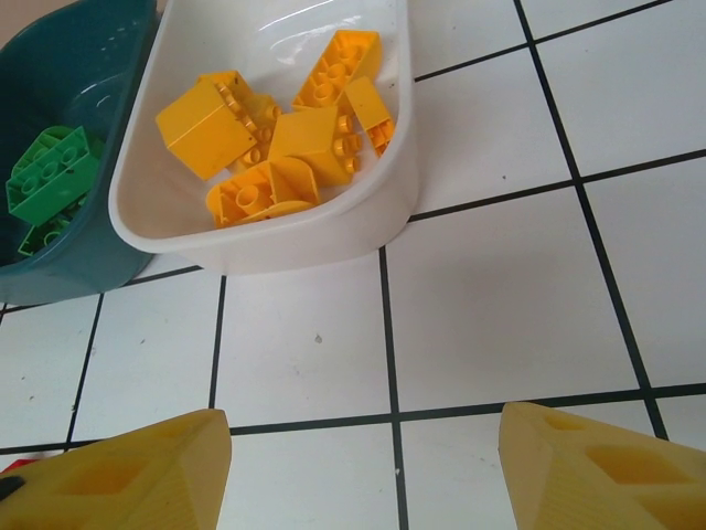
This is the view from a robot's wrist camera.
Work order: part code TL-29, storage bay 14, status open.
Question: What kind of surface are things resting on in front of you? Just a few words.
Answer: White tiles with dark grout

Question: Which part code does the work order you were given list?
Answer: The work order lists part code TL-29.

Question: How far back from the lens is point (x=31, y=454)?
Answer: 26.0 centimetres

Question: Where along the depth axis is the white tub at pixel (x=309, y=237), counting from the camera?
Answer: 19.8 centimetres

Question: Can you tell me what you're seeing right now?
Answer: I see a white tub holding yellow toy bricks and a teal tub holding green ones on a tiled surface, with my yellow gripper fingers at the bottom of the view.

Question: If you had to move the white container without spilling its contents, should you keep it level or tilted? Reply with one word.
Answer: Level

